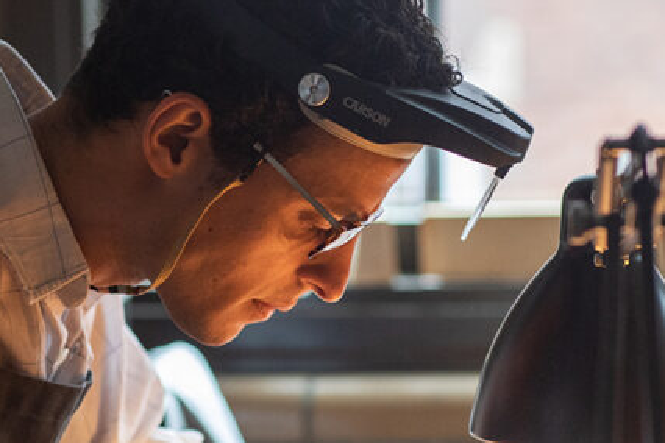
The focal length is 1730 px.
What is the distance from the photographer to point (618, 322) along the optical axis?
0.98 meters

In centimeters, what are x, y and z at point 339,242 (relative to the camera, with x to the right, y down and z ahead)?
(1, 2, 141)

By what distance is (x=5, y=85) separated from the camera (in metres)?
1.38

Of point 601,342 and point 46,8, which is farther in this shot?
point 46,8

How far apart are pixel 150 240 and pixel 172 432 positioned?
1.25 ft

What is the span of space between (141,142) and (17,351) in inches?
7.7

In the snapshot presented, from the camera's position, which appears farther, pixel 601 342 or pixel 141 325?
pixel 141 325

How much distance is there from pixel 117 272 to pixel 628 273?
0.58 metres

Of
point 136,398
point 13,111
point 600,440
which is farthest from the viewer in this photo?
point 136,398

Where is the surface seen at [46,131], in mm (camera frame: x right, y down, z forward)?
(-235, -74, 1415)

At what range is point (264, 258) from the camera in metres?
1.41

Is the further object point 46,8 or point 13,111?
point 46,8

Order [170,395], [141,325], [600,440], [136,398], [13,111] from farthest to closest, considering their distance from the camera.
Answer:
[141,325], [170,395], [136,398], [13,111], [600,440]

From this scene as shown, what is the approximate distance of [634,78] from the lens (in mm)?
10633

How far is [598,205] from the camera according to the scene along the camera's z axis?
92cm

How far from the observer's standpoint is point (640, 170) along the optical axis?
2.98 feet

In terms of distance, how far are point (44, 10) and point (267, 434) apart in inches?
31.4

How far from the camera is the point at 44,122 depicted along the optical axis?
142cm

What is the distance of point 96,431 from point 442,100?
55 centimetres

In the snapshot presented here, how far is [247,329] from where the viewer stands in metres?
2.83

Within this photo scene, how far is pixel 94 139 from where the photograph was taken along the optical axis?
1398 mm

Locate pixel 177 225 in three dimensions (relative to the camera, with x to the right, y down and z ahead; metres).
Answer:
(-0.13, 0.00, 1.40)

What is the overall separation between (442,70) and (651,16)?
34.2 ft
